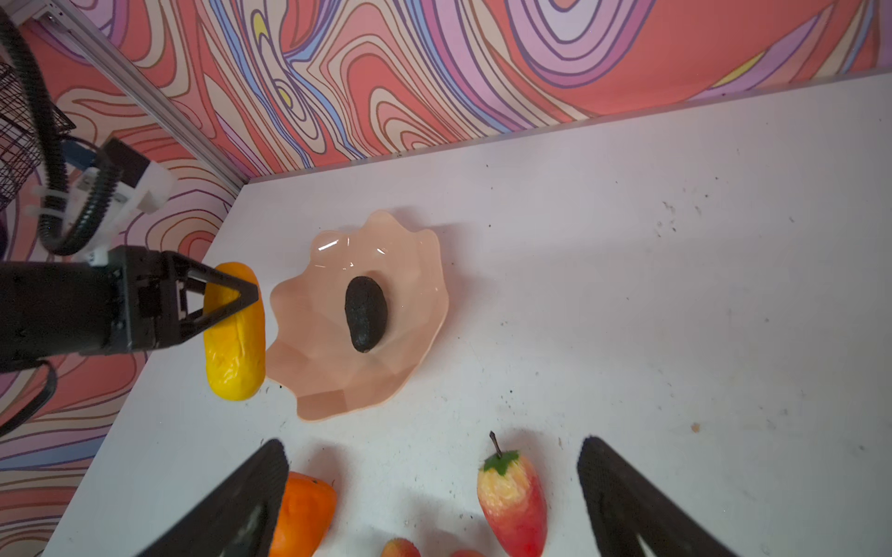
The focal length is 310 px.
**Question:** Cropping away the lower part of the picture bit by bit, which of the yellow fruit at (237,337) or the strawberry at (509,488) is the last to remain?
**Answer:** The yellow fruit

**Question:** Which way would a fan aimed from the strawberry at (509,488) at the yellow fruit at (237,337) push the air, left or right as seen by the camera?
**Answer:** Left

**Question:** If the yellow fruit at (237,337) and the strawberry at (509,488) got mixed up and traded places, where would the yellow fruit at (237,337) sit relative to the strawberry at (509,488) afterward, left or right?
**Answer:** Right

